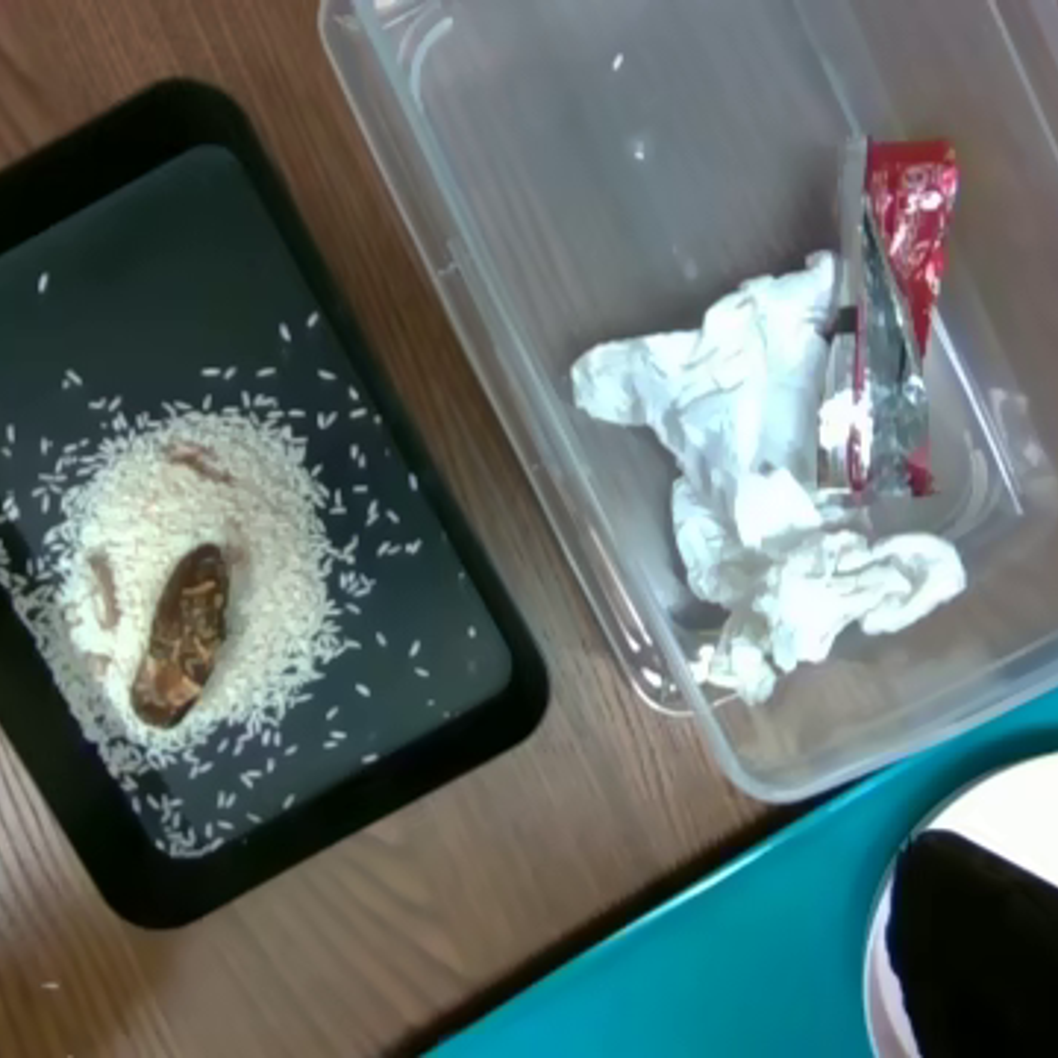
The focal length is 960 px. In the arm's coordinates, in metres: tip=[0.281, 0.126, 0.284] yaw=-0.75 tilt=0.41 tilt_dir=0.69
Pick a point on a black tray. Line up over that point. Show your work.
Black tray: at (139, 216)
Spot straight below the gripper: (397, 579)
Gap right in the image ≈ -0.100 m
Gap up in the image ≈ 0.142 m
Image right, in the arm's axes = (cos(yaw), sin(yaw)) = (cos(-0.75), sin(-0.75)) = (0.732, -0.682)
Image up, in the arm's axes = (-sin(yaw), cos(yaw)) = (0.682, 0.732)
Move = gap right * image right + gap up * image up = -0.100 * (0.732, -0.682) + 0.142 * (0.682, 0.732) = (0.024, 0.172) m
New position = tip + move = (0.281, 0.126) + (0.024, 0.172) = (0.305, 0.298) m
Length of the move = sqrt(0.024^2 + 0.172^2) = 0.174 m
Already lined up (within 0.02 m)? 0.174 >= 0.02, so no
